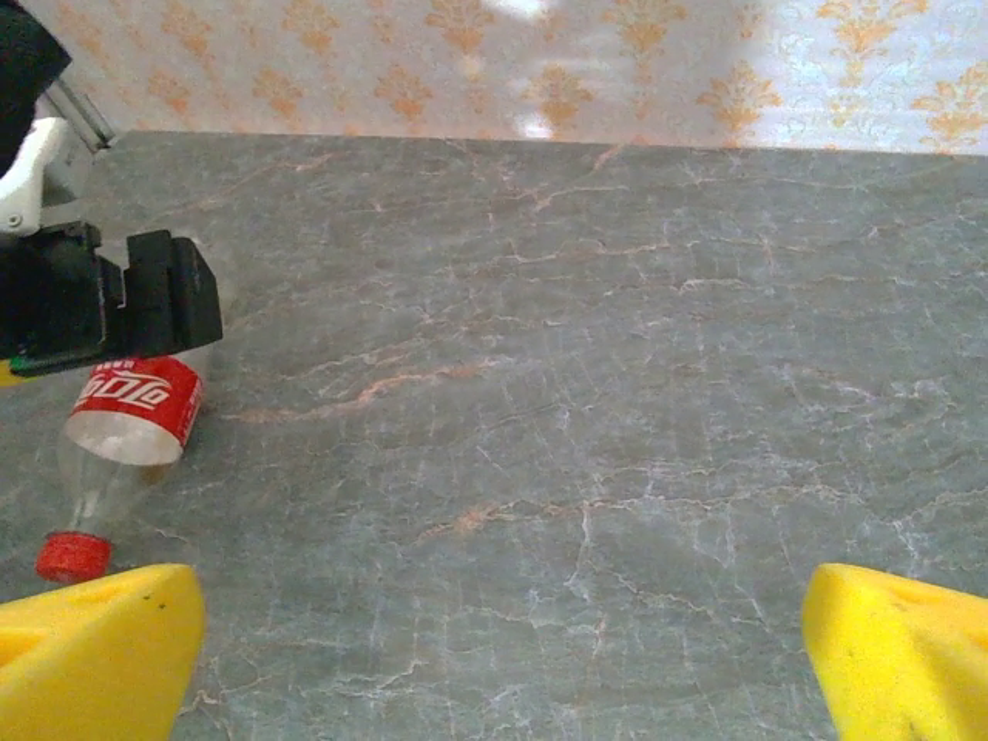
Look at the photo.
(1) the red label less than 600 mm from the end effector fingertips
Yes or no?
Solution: yes
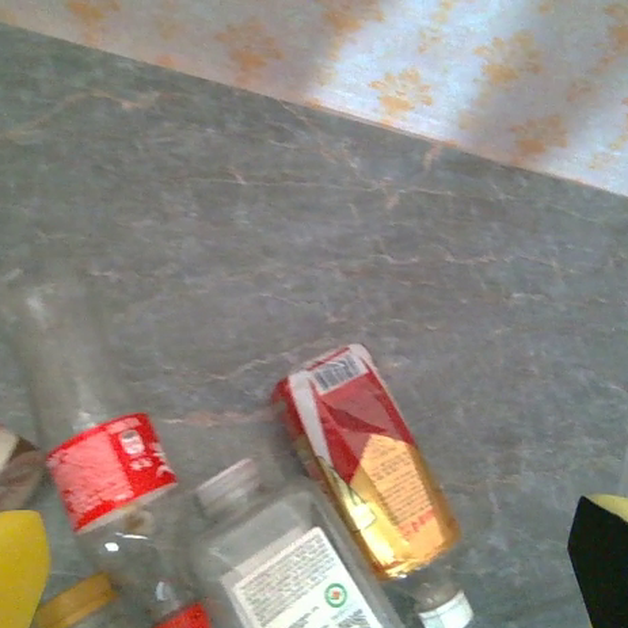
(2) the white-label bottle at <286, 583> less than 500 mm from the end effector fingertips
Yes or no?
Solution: yes
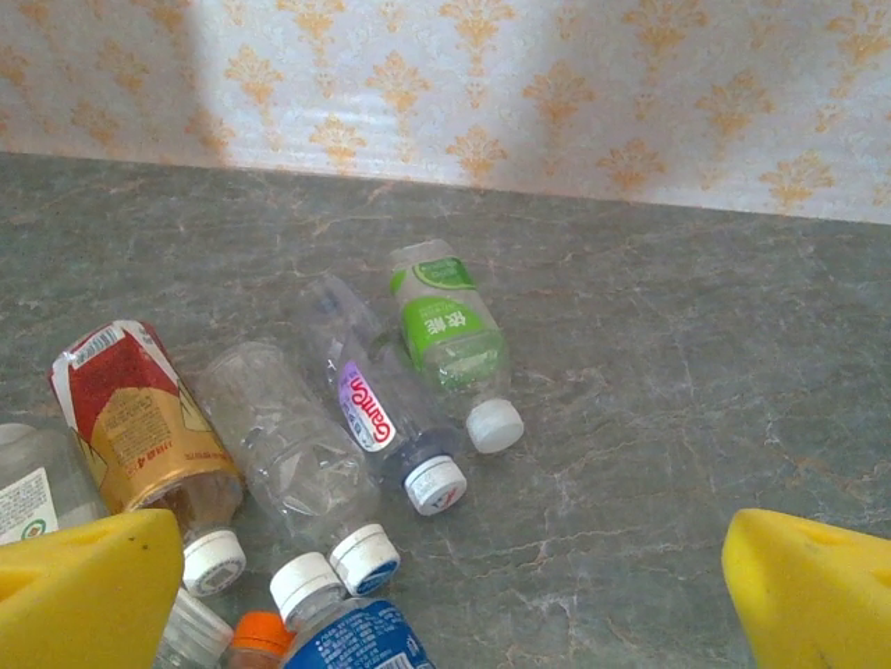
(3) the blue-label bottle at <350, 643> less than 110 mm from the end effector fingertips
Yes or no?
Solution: no
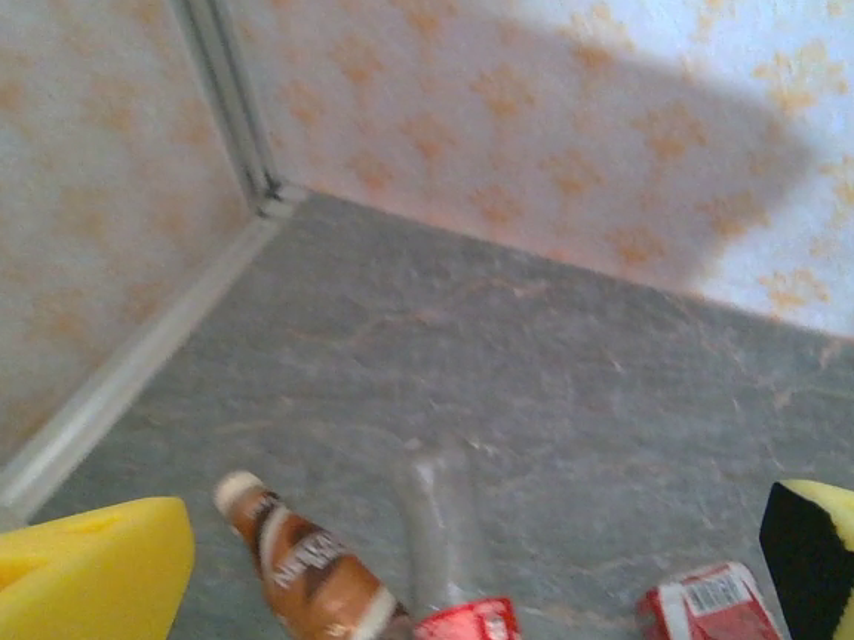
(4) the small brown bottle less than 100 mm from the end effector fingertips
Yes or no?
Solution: no
